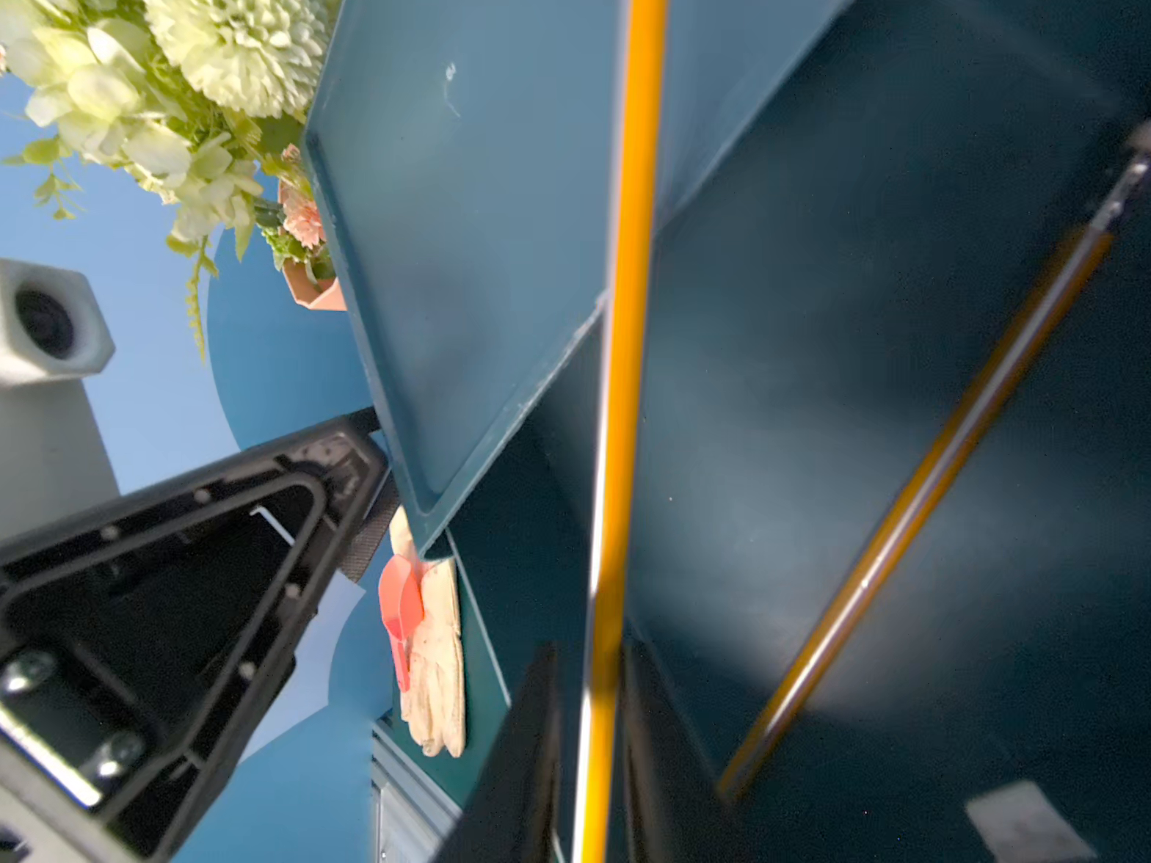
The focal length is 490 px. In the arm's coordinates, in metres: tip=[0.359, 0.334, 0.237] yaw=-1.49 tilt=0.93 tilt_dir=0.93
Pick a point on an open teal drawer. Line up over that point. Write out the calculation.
Open teal drawer: at (790, 362)
Where the gripper would land: (604, 690)
Offset right in the picture ~ 0.009 m
Offset up in the picture ~ 0.066 m
Picture right, in the arm's axes = (cos(yaw), sin(yaw)) = (cos(-1.49), sin(-1.49)) = (0.081, -0.997)
Picture up, in the arm's axes = (-sin(yaw), cos(yaw)) = (0.997, 0.081)
Move = offset right * picture right + offset up * picture up = 0.009 * (0.081, -0.997) + 0.066 * (0.997, 0.081) = (0.067, -0.004) m
Goal = tip + move = (0.359, 0.334) + (0.067, -0.004) = (0.426, 0.330) m
Length of the move = sqrt(0.067**2 + (-0.004)**2) = 0.067 m
Lined up already (within 0.02 m)? 0.067 >= 0.02, so no
